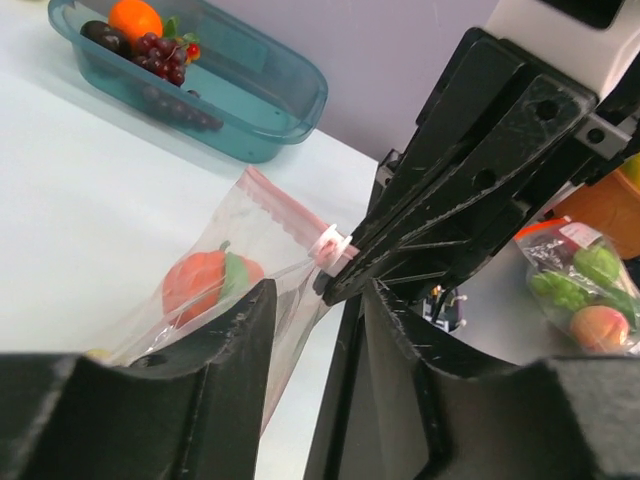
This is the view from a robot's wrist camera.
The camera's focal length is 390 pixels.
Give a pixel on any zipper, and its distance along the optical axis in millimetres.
(285, 205), 192 mm

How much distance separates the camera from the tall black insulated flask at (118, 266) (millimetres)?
no tall black insulated flask in view

